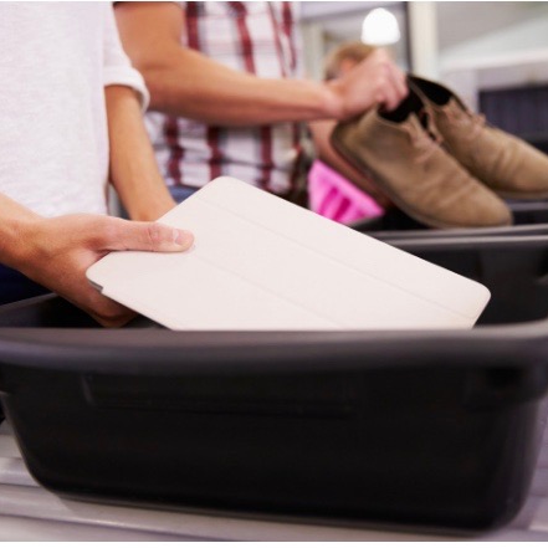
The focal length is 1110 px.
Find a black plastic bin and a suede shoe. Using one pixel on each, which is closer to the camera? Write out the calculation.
Black plastic bin: pixel (301, 395), depth ≈ 71.0 cm
Suede shoe: pixel (418, 173), depth ≈ 150.2 cm
Compare the depths: 71.0 < 150.2
Closer: black plastic bin
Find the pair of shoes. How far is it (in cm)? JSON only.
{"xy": [447, 167], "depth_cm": 150.6}
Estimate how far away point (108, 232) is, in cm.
85.6
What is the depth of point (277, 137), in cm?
167.3
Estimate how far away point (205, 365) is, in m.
0.69
